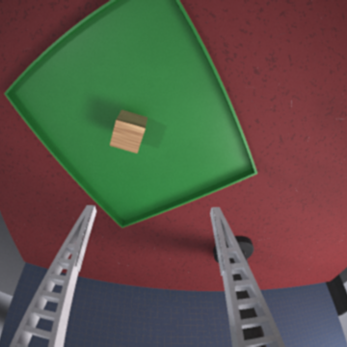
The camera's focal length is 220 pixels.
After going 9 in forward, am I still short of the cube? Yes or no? no
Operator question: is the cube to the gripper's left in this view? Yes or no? yes
